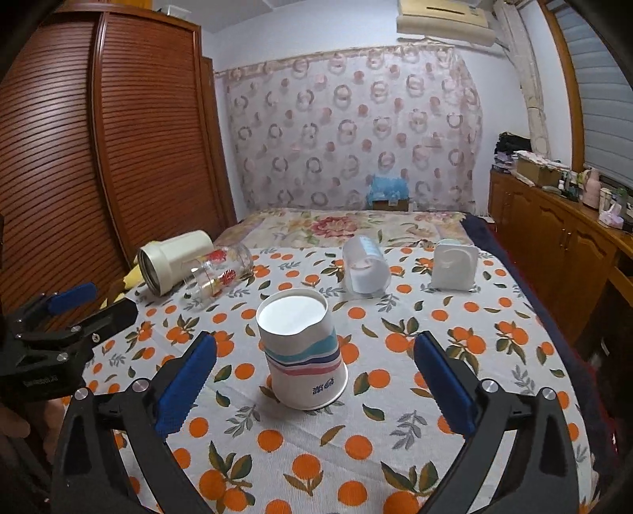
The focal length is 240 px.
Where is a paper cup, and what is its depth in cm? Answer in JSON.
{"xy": [303, 352], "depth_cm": 15.9}
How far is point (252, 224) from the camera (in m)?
1.36
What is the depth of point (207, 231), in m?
1.30
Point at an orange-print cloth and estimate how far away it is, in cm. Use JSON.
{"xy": [396, 455], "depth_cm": 13.4}
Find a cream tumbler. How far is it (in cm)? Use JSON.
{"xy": [174, 261], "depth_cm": 36.1}
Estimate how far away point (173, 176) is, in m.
1.00
